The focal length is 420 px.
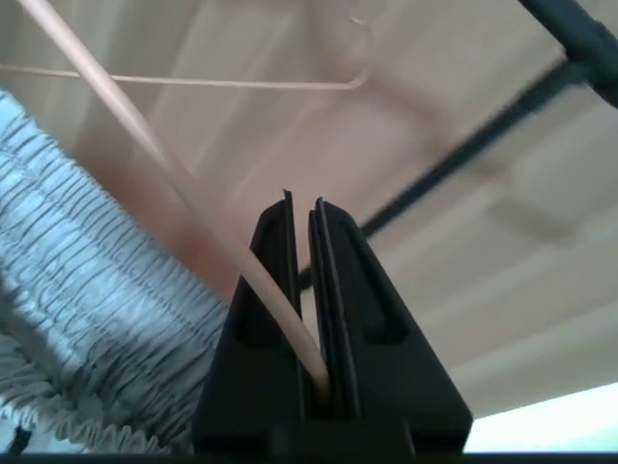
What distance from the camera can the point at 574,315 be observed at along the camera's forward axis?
0.872 m

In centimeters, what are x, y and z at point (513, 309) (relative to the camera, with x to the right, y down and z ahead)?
(41.1, 15.8, 88.0)

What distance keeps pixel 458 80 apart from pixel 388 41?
10.4cm

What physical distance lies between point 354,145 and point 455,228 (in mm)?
238

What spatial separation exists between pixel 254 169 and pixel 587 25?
1.553 ft

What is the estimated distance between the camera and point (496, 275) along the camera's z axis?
80.4 centimetres

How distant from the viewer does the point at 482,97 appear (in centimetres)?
55.4

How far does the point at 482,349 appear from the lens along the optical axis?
39.53 inches

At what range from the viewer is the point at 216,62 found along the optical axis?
546 mm

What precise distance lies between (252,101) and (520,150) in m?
0.382

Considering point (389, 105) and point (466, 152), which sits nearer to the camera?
point (466, 152)

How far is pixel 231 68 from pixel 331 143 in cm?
17.7

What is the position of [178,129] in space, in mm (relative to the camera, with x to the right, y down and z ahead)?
(-202, -159, 634)

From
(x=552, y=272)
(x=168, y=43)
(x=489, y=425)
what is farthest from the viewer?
(x=489, y=425)

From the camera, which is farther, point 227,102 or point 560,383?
point 560,383

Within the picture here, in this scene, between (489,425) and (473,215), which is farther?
(489,425)

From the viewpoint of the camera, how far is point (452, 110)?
570 millimetres

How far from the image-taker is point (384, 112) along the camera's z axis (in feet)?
1.908

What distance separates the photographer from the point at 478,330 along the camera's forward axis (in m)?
0.943

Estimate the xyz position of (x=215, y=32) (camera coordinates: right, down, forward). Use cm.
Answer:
(-11.7, -25.0, 51.6)

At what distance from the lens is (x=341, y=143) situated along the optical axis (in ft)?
2.042

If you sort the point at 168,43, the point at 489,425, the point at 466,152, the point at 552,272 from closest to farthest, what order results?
the point at 466,152, the point at 168,43, the point at 552,272, the point at 489,425

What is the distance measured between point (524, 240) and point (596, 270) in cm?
15.4
